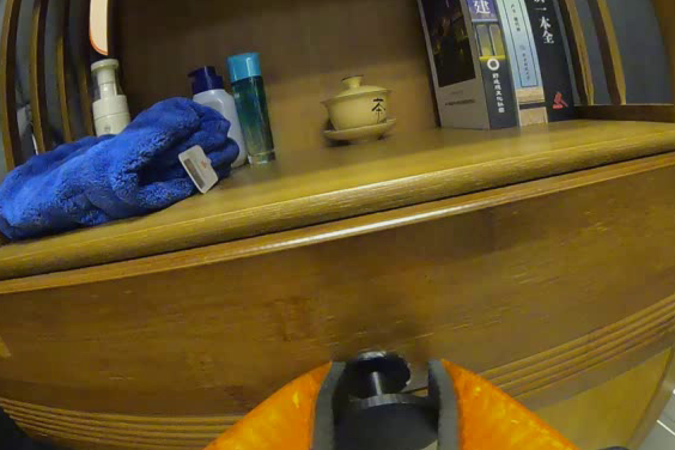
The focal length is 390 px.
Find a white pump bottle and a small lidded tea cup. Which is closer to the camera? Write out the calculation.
White pump bottle: pixel (108, 97), depth ≈ 37.0 cm
Small lidded tea cup: pixel (358, 109), depth ≈ 45.0 cm
Depths: 37.0 < 45.0
Closer: white pump bottle
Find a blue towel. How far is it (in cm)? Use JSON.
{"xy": [114, 176], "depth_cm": 18.5}
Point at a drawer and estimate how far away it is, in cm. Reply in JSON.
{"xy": [353, 295], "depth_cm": 15.7}
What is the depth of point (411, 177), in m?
0.19
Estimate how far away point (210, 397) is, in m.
0.15
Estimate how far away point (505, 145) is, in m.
0.25
